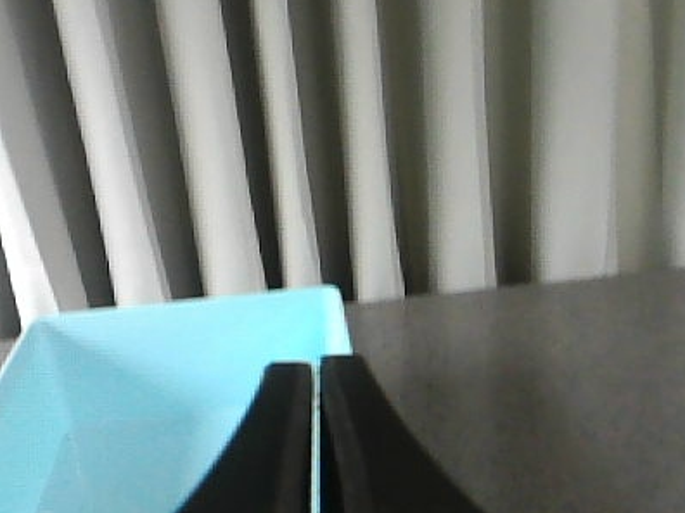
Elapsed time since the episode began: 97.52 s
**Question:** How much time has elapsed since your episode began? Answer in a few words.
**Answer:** 97.52 seconds

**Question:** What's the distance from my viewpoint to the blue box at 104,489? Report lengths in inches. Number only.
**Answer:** 23.8

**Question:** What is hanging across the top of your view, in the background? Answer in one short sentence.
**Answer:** It is a pale, pleated curtain.

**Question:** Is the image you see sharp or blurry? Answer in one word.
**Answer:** Blurry

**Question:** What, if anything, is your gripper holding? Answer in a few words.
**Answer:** Nothing that can be seen

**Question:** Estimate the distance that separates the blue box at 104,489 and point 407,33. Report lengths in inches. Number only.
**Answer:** 17.3

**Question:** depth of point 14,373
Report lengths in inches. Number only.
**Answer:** 22.7

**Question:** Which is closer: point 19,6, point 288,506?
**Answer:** point 288,506

